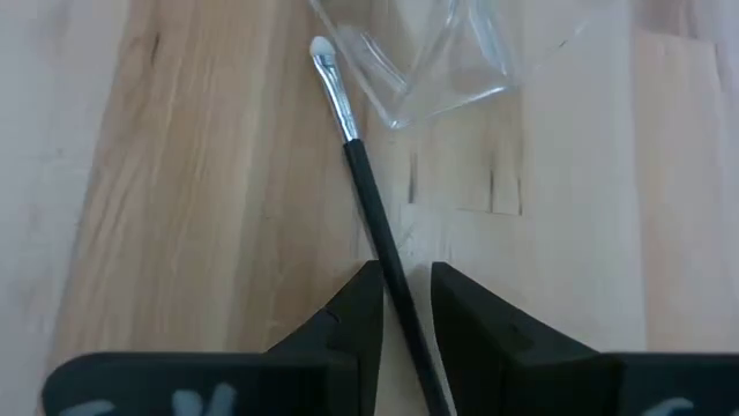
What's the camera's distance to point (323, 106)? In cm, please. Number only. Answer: 11.6
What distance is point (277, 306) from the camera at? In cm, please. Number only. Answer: 10.4
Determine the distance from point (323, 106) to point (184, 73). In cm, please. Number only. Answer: 4.2
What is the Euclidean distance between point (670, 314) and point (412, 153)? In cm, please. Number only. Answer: 10.0
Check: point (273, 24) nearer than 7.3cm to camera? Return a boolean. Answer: False
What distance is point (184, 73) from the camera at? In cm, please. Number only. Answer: 11.1
